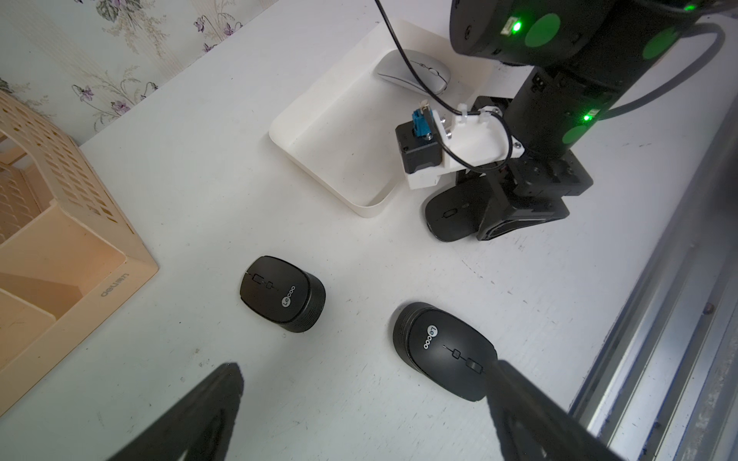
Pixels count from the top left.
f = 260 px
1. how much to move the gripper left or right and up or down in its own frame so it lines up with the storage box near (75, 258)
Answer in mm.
328 millimetres to the left, then 73 millimetres down
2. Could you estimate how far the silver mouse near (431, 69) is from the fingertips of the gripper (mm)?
395 millimetres
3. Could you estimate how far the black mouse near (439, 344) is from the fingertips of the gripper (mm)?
162 millimetres
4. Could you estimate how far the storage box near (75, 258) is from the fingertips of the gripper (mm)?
383 millimetres
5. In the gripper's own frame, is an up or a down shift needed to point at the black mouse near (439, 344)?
down
